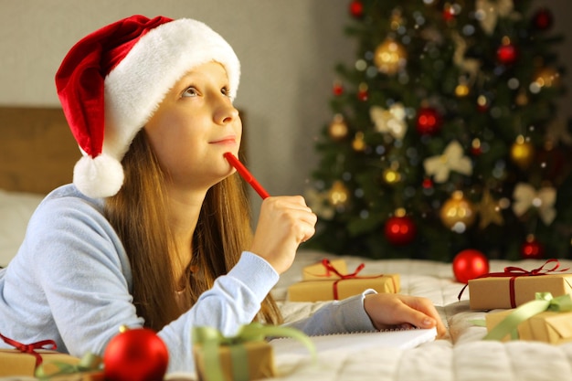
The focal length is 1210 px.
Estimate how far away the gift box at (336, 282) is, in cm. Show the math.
Endpoints: (287, 288), (400, 279)
True span ≈ 18.5 cm
Span in the image = √((400 - 287)² + (288 - 279)²) = 113 px
Depth = focal length · true span / span in the image = 1210 · 18.5 / 113 = 198.1 cm
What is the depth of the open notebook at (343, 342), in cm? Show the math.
Endpoints: (273, 348), (435, 337)
True span ≈ 20.1 cm
Span in the image = √((435 - 273)² + (348 - 337)²) = 162 px
Depth = focal length · true span / span in the image = 1210 · 20.1 / 162 = 150.1 cm
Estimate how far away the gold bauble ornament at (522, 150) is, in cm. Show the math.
Endpoints: (528, 138), (515, 162)
True span ≈ 6.0 cm
Span in the image = √((528 - 515)² + (162 - 138)²) = 27 px
Depth = focal length · true span / span in the image = 1210 · 6.0 / 27 = 268.9 cm
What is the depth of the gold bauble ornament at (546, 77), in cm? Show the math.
Endpoints: (535, 77), (559, 77)
True span ≈ 5.4 cm
Span in the image = 559 - 535 = 24 px
Depth = focal length · true span / span in the image = 1210 · 5.4 / 24 = 272.2 cm
